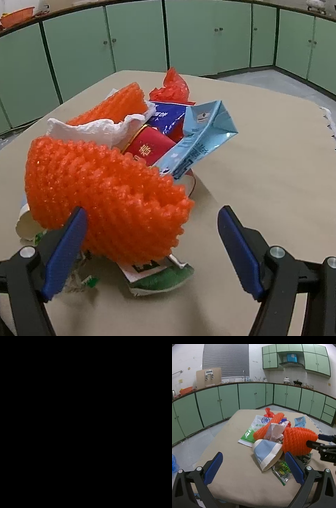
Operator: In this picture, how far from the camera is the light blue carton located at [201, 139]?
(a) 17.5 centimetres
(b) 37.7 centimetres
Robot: a
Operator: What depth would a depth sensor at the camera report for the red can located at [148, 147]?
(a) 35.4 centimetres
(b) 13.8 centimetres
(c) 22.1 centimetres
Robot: c
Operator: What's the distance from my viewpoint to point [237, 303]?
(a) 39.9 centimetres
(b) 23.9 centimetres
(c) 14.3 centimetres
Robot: c
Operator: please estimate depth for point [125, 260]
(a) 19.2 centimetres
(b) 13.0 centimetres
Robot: b
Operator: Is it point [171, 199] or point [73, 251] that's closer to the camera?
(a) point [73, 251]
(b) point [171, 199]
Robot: a
